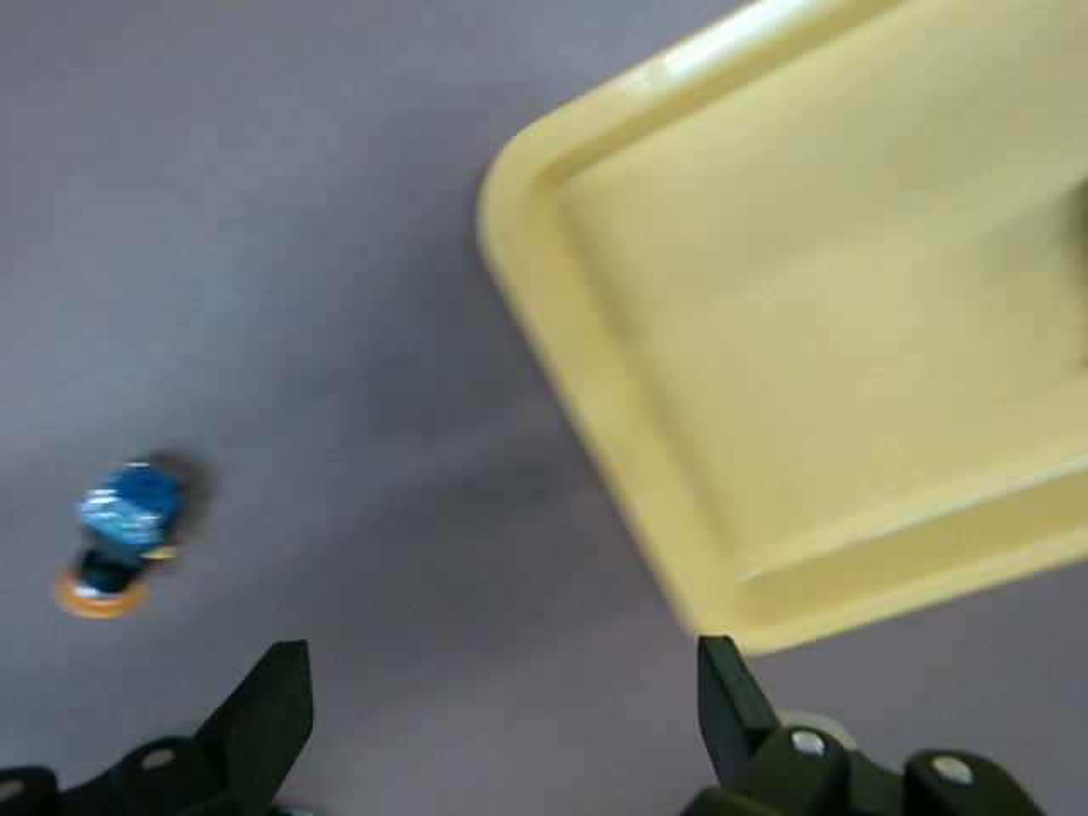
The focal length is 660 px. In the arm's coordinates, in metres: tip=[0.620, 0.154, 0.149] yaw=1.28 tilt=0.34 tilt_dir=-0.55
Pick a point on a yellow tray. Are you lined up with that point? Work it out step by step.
Yellow tray: at (787, 259)
Going straight down, the gripper lands at: (550, 398)
Gap right in the image ≈ 0.097 m
Gap up in the image ≈ 0.066 m
Image right, in the arm's axes = (cos(yaw), sin(yaw)) = (cos(1.28), sin(1.28)) = (0.287, 0.958)
Image up, in the arm's axes = (-sin(yaw), cos(yaw)) = (-0.958, 0.287)
Move = gap right × image right + gap up × image up = 0.097 × (0.287, 0.958) + 0.066 × (-0.958, 0.287) = (-0.035, 0.112) m
New position = tip + move = (0.620, 0.154) + (-0.035, 0.112) = (0.585, 0.266) m
Distance to move = √((-0.035)² + 0.112²) = 0.117 m
Lined up (within 0.02 m)? 0.117 ≥ 0.02, so no
